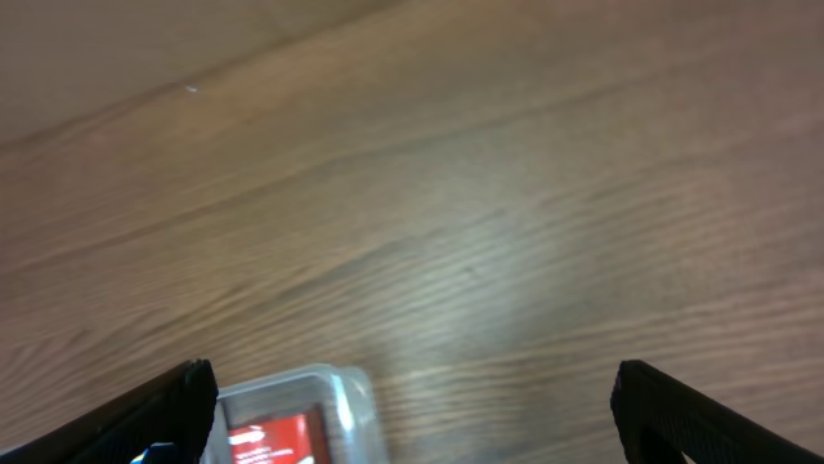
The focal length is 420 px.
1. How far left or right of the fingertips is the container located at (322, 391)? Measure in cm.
left by 8.0 centimeters
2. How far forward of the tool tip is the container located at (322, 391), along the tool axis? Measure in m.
0.212 meters
